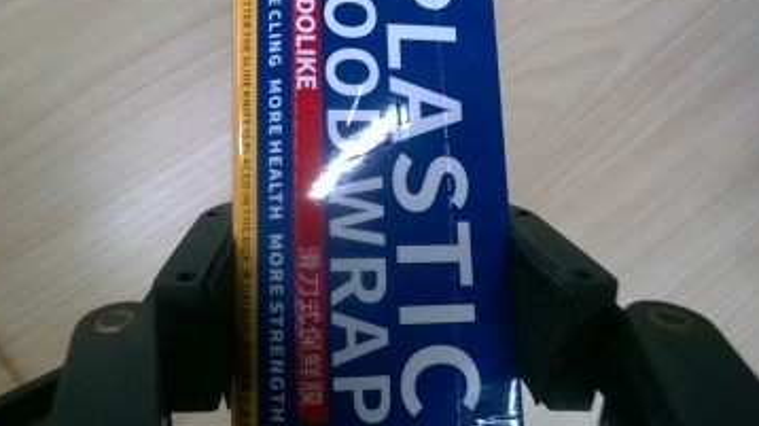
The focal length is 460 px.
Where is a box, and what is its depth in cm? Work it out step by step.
Pixel: (378, 369)
Edges: (234, 205), (507, 205)
Apparent size = 507 − 234 = 273 px
Real size ≈ 5.2 cm
Distance = focal length × real size ÷ apparent size = 460 × 5.2 ÷ 273 = 8.8 cm
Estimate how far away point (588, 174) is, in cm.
25.5
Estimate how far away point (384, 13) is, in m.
0.091
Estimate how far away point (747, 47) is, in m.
0.275
